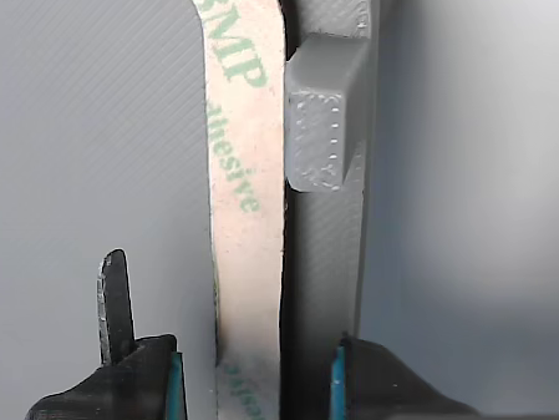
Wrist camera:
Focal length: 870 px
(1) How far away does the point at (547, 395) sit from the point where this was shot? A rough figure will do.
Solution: About 0.20 m.
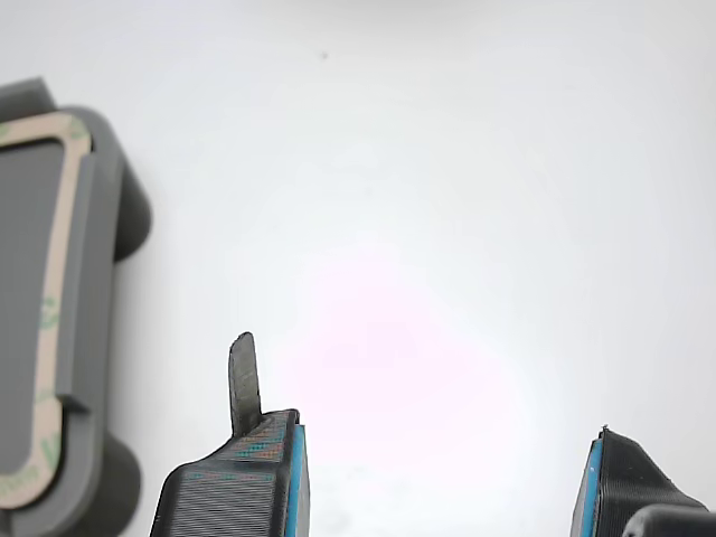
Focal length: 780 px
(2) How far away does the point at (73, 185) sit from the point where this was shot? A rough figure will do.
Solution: About 0.27 m.
